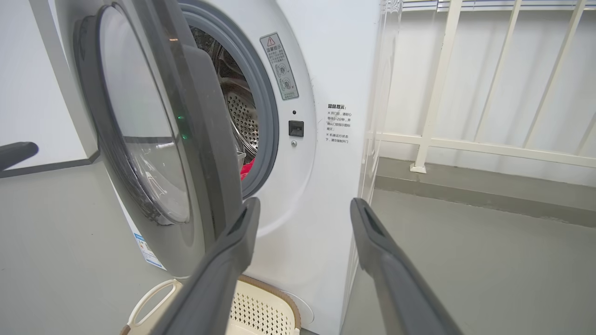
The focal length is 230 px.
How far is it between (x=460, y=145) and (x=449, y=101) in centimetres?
23.2

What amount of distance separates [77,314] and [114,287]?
99 millimetres

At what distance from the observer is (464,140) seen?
1.147 m

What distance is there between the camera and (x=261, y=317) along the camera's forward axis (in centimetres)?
51.2

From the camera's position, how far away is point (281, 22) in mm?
273

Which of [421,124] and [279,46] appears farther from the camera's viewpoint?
[421,124]

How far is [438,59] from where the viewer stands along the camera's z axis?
1.053 meters

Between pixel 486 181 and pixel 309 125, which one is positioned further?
pixel 486 181

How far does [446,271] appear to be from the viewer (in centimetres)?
69.6

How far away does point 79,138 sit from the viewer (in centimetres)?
146.7

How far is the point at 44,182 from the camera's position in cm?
131.0

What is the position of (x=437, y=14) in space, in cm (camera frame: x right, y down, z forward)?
(63.8, -78.0, 99.1)

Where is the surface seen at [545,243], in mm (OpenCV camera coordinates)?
(913, 208, 787)

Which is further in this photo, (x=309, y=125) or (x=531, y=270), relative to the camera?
(x=531, y=270)

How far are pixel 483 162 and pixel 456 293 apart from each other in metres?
0.876

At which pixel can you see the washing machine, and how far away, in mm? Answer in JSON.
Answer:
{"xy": [321, 186], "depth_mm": 332}

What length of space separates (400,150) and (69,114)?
2.053 metres

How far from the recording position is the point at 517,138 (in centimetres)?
104.5
